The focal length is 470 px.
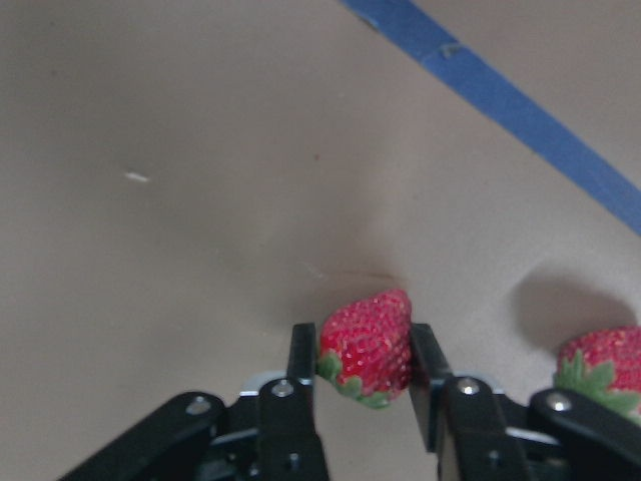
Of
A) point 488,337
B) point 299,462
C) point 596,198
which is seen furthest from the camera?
point 488,337

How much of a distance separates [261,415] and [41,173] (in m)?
0.090

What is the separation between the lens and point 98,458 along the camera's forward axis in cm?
8.9

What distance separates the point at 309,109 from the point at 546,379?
0.133m

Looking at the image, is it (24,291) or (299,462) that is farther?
(24,291)

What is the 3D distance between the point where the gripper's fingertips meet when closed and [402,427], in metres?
0.048

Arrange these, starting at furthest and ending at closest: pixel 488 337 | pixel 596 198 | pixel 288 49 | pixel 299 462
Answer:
pixel 488 337 > pixel 596 198 > pixel 288 49 > pixel 299 462

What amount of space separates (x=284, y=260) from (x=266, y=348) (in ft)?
0.120

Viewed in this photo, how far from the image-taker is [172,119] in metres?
0.124

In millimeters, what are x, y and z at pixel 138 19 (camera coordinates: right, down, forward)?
(-45, -52, 112)

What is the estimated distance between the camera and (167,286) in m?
0.149

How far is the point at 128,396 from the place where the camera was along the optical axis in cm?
17.2

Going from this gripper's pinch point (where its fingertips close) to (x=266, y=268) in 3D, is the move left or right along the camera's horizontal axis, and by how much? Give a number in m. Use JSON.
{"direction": "left", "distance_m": 0.031}

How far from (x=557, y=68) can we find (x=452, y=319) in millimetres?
83

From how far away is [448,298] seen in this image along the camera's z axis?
0.509 feet

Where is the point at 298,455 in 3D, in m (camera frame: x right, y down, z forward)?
(-0.005, 0.038, 0.081)

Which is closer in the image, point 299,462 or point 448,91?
point 299,462

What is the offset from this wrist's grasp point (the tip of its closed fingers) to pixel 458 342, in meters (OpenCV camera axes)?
(0.034, -0.002, 0.005)

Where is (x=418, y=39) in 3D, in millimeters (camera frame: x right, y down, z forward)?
(22, -49, 116)

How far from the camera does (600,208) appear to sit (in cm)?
14.1

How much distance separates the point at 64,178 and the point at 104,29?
0.043 meters

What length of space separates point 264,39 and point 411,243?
0.071 meters

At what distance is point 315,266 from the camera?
14.7cm

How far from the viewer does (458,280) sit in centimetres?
15.2

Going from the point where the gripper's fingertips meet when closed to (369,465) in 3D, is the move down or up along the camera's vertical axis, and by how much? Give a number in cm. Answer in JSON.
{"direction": "down", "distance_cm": 5.6}

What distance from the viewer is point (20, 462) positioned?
18.8cm

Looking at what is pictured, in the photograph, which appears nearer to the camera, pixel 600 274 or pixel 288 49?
pixel 288 49
